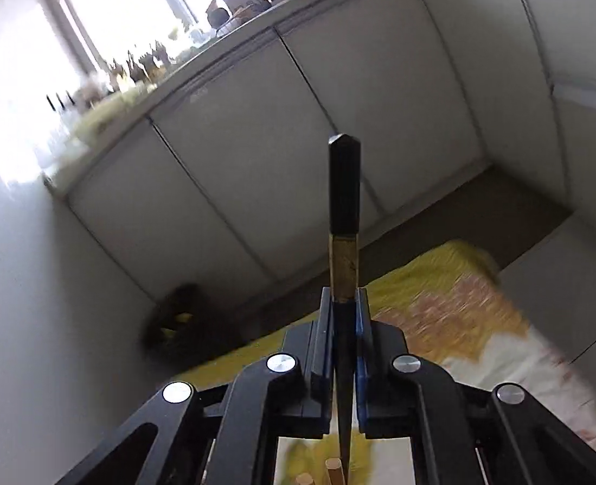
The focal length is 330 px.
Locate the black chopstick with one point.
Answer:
(344, 182)

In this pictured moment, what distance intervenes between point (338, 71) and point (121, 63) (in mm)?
1084

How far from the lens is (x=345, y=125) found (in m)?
0.834

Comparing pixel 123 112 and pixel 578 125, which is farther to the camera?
pixel 123 112

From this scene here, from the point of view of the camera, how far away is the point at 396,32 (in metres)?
0.715

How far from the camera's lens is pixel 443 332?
383mm

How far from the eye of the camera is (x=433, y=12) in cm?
68.5

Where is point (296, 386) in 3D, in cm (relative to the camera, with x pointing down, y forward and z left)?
(3.7, 8.2, 0.1)

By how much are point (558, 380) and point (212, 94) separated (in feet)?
2.875

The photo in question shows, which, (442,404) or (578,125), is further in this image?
(578,125)

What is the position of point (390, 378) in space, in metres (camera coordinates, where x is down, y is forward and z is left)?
(0.035, 0.077, -0.022)

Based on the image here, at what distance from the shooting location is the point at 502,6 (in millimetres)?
441

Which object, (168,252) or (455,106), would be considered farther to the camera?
(168,252)

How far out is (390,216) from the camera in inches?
38.79

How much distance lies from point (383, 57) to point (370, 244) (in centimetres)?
60.9

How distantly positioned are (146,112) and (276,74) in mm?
354

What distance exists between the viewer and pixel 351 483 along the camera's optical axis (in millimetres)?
308

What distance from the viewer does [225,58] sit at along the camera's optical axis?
0.720 meters
